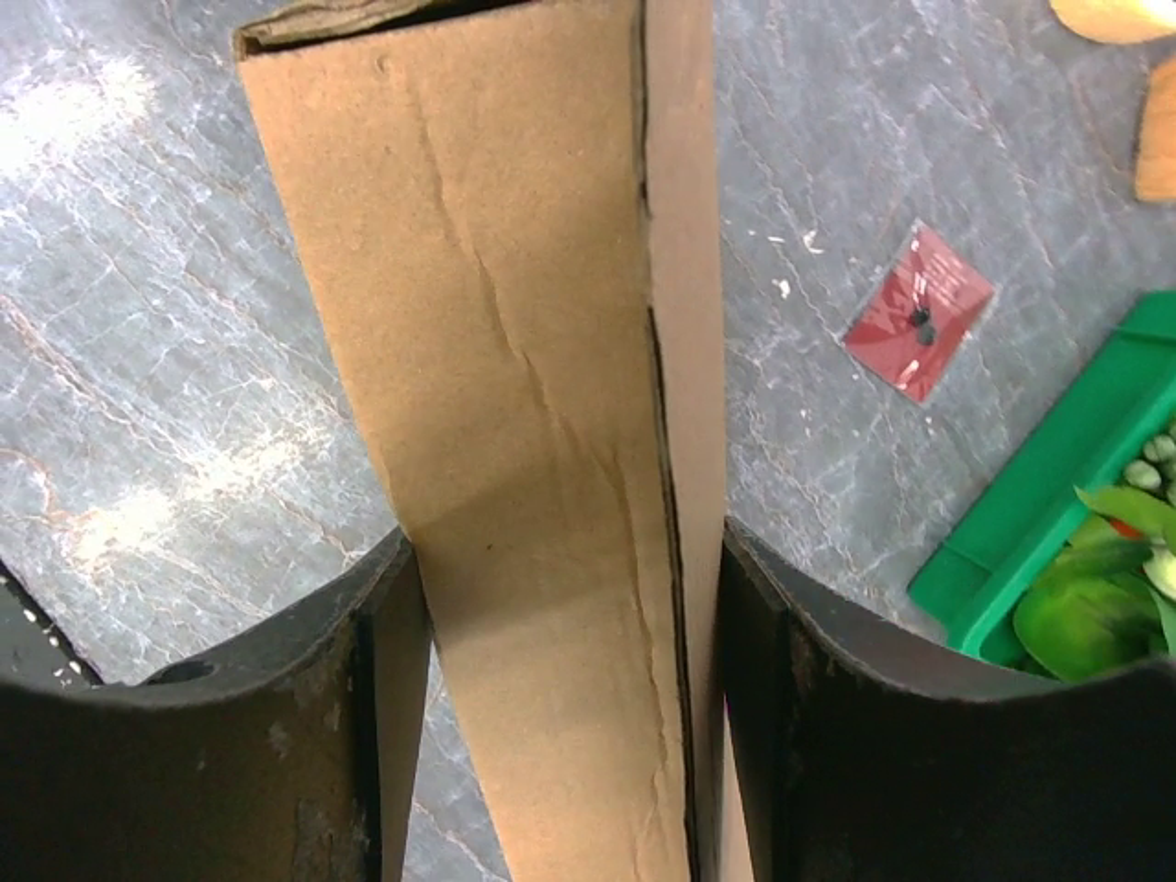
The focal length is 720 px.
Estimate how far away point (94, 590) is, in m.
0.296
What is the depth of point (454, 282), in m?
0.105
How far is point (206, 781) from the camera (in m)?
0.054
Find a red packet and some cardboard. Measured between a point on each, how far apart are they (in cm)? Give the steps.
Red packet: at (908, 331), depth ~ 35.8 cm
Cardboard: at (497, 173), depth ~ 9.8 cm
Offset across the image ~ 17.5 cm
Depth offset = 35.8 - 9.8 = 26.0 cm
Total distance = sqrt(offset across the image**2 + depth offset**2) = sqrt(17.5**2 + 26.0**2) = 31.3 cm
